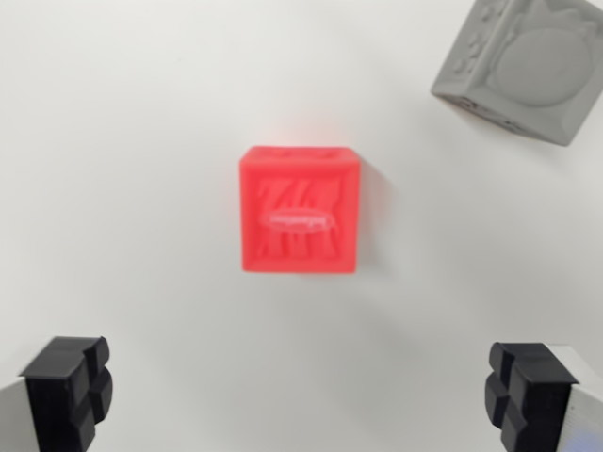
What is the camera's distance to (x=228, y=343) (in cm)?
29.1

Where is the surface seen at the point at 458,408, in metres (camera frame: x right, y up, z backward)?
(0.095, -0.114, -0.304)

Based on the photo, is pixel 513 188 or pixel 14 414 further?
pixel 513 188

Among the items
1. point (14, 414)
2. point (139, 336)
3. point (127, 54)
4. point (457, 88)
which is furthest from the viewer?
point (139, 336)

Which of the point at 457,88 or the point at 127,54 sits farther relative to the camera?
the point at 127,54

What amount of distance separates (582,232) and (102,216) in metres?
0.272

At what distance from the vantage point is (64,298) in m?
0.282

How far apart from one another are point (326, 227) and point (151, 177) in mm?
109

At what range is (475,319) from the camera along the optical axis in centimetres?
28.8

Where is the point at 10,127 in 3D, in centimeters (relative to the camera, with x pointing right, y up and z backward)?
(-15.8, 5.3, -25.5)

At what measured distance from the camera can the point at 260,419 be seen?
1.003ft

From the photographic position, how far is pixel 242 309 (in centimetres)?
28.5

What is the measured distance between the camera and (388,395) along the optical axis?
0.302 m

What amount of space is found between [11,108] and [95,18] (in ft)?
0.217

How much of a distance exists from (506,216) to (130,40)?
0.730ft

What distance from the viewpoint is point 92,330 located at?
0.945ft

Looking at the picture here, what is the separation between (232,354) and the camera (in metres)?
0.293

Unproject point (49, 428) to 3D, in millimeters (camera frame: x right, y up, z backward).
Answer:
(-49, -38, -90)

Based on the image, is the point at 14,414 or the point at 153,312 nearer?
the point at 14,414

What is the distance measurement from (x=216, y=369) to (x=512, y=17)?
0.802 feet

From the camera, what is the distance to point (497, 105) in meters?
0.206

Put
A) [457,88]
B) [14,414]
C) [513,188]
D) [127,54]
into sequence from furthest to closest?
[513,188]
[127,54]
[457,88]
[14,414]

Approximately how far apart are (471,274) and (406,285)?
3.8cm
